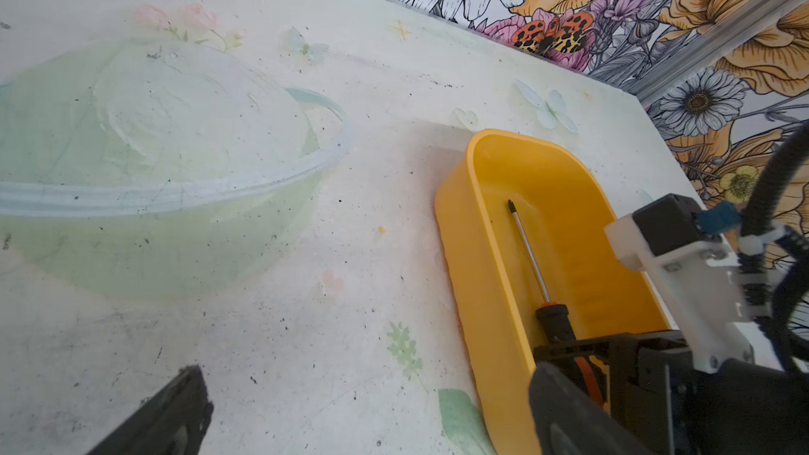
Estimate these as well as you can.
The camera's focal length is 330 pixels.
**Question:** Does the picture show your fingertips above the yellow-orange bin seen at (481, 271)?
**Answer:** No

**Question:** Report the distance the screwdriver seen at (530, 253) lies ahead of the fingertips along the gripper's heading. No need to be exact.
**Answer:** 0.20 metres

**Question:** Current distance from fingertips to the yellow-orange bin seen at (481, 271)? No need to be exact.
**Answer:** 0.16 metres

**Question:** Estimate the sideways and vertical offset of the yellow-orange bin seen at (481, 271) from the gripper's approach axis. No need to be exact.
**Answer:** Right by 0.08 metres; down by 0.06 metres

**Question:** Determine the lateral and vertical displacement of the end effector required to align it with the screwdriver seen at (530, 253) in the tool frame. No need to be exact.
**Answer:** Right by 0.16 metres; down by 0.10 metres

